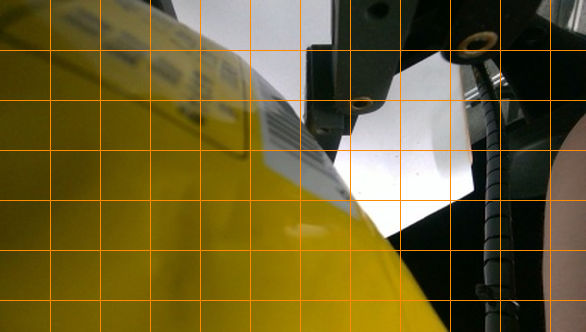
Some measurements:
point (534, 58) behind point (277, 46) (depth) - 4.8 inches.
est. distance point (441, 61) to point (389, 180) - 5.0 inches.
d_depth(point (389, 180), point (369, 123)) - 2.3 inches.
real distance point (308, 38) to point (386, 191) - 7.6 inches.
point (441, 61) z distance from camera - 9.3 inches.
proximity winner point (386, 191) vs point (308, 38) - Point (308, 38).
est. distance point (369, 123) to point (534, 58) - 8.4 inches.
